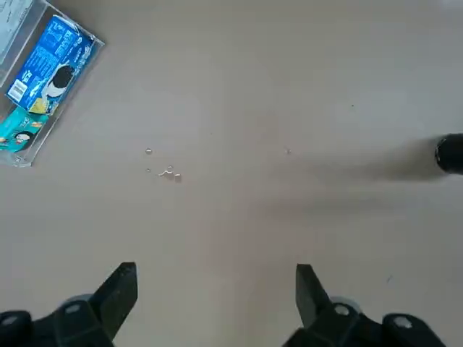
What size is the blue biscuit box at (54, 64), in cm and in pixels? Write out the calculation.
True size ≈ 18.0 cm
Opposite edges: (27, 110), (77, 27)
Size in the image = √((77 − 27)² + (110 − 27)²) = 97 px
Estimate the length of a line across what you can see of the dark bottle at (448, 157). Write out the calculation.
True size ≈ 7.9 cm
Opposite edges: (448, 134), (448, 173)
Size in the image = 173 − 134 = 39 px
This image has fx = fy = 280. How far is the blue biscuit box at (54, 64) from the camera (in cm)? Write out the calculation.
Depth = focal length × true size ÷ size in the image = 280 × 18.0 ÷ 97 = 52.0 cm
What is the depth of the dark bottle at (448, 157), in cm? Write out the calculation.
Depth = focal length × true size ÷ size in the image = 280 × 7.9 ÷ 39 = 56.7 cm
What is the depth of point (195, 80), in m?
0.58
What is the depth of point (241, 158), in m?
0.60
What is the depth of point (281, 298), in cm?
64.0
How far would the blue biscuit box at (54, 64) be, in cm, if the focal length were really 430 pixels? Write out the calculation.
Depth = focal length × true size ÷ size in the image = 430 × 18.0 ÷ 97 = 79.8 cm
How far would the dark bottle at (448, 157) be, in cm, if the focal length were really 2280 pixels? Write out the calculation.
Depth = focal length × true size ÷ size in the image = 2280 × 7.9 ÷ 39 = 461.8 cm
